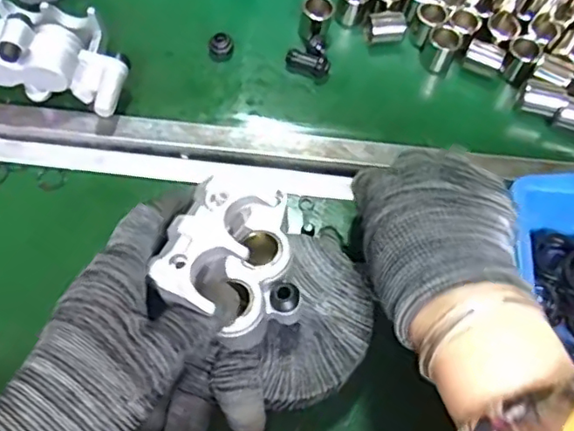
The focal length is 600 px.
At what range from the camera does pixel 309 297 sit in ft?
1.166

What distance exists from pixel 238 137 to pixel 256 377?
0.174 meters

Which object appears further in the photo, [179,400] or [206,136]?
[206,136]

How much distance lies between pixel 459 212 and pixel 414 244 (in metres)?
0.030

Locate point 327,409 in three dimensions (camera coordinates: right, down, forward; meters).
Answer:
(0.024, 0.116, 0.357)

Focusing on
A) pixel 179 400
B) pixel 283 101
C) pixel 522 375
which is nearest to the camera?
pixel 522 375

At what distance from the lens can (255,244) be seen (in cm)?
33.2

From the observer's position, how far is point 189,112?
1.468 feet

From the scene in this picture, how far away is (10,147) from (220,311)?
0.231 meters

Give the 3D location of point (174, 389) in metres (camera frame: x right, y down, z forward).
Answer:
(-0.063, 0.098, 0.337)

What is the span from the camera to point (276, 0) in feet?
1.621

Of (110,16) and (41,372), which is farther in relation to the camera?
(110,16)

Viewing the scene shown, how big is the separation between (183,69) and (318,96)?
10.7 cm

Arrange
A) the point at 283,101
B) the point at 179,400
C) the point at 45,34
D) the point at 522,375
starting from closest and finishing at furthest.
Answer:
1. the point at 522,375
2. the point at 179,400
3. the point at 45,34
4. the point at 283,101

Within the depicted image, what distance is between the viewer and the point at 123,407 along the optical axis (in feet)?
0.821

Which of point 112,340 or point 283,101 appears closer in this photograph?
point 112,340

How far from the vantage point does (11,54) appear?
1.250ft

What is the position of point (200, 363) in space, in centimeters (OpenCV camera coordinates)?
(-4.8, 8.2, 33.2)

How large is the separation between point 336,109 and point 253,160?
7.6 cm

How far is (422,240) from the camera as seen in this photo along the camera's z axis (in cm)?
28.6

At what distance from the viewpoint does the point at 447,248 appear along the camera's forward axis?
0.279m

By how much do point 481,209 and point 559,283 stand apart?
132 mm

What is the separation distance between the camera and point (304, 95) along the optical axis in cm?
45.2
